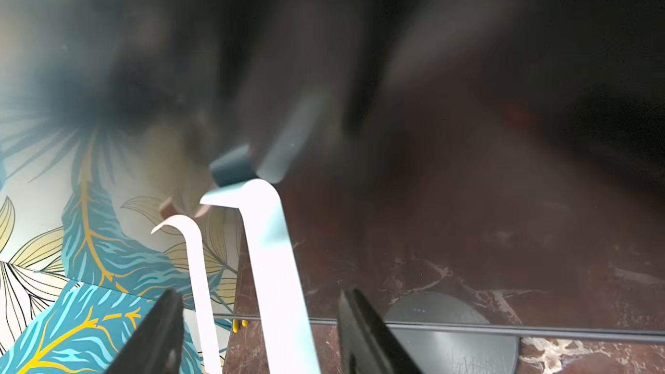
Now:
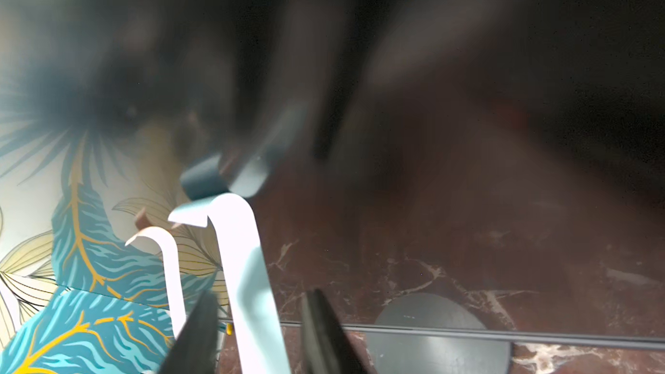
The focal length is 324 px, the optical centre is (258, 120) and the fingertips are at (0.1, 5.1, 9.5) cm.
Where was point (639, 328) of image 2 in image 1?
[647, 327]
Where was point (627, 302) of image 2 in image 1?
[635, 301]
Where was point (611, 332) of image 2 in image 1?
[619, 328]
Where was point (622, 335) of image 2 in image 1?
[630, 329]
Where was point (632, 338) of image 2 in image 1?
[639, 332]
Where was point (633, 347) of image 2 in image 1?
[641, 341]
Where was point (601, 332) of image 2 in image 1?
[609, 327]
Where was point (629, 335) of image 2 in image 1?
[637, 330]
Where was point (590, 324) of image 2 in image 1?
[598, 322]
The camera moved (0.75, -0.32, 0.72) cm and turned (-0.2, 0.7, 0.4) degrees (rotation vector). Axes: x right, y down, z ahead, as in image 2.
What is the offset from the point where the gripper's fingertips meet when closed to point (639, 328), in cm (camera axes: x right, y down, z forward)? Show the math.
Match in image 1: (647, 327)
Lens distortion: small
With the camera's turn undone = (647, 327) rotated by (0.2, -0.7, -0.4) degrees = (638, 320)
Shift in y = 320 - 328 = -8 px, too small to triangulate
Estimated depth ≈ 16.7 cm
Right of the camera ≈ 19.7 cm
Down from the camera ≈ 10.1 cm
From the fingertips = (right, down, depth) - fingertips = (19.7, 10.1, 16.7) - (0.1, 5.1, 9.5) = (19.6, 5.0, 7.2) cm
Between the fingers? no
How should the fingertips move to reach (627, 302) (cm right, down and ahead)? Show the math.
Match in image 1: (635, 301)
Lens distortion: small
With the camera's turn undone = (635, 301) rotated by (0.2, -0.7, -0.4) degrees = (626, 294)
Shift in y = 294 - 302 = -8 px, too small to triangulate
Estimated depth ≈ 14.7 cm
Right of the camera ≈ 16.8 cm
Down from the camera ≈ 7.7 cm
From the fingertips = (right, down, depth) - fingertips = (16.8, 7.7, 14.7) - (0.1, 5.1, 9.5) = (16.7, 2.6, 5.2) cm
Between the fingers? no
